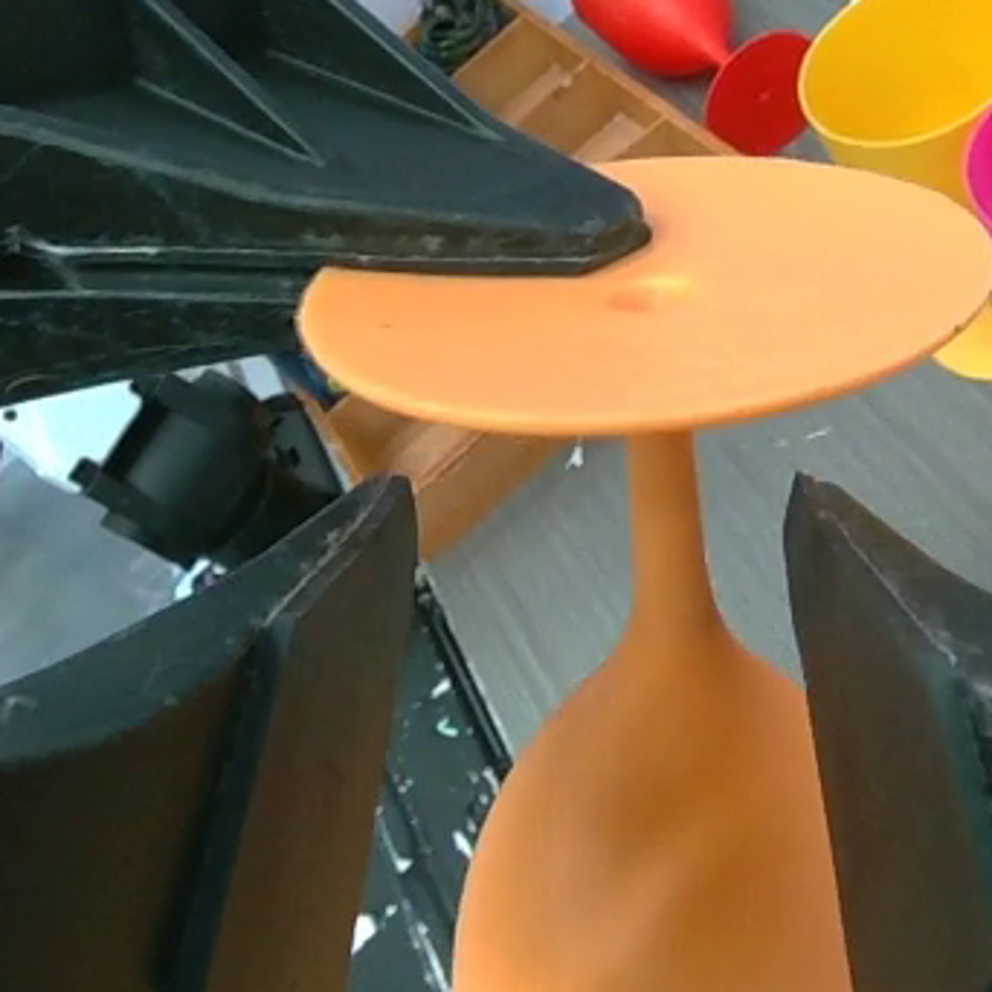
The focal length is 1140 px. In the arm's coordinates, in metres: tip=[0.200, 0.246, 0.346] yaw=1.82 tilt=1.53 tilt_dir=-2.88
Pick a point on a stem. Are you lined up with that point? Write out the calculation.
Stem: at (665, 543)
Spot straight below the gripper: (597, 503)
Gap right in the picture: about 0.011 m
Gap up in the picture: about -0.009 m
Picture right, in the arm's axes = (cos(yaw), sin(yaw)) = (cos(1.82), sin(1.82)) = (-0.247, 0.969)
Picture up, in the arm's axes = (-sin(yaw), cos(yaw)) = (-0.969, -0.247)
Move = gap right * picture right + gap up * picture up = 0.011 * (-0.247, 0.969) + (-0.009) * (-0.969, -0.247) = (0.006, 0.013) m
New position = tip + move = (0.200, 0.246) + (0.006, 0.013) = (0.206, 0.259) m
Length of the move = sqrt(0.006^2 + 0.013^2) = 0.014 m
Lined up (within 0.02 m)? 0.014 < 0.02, so yes
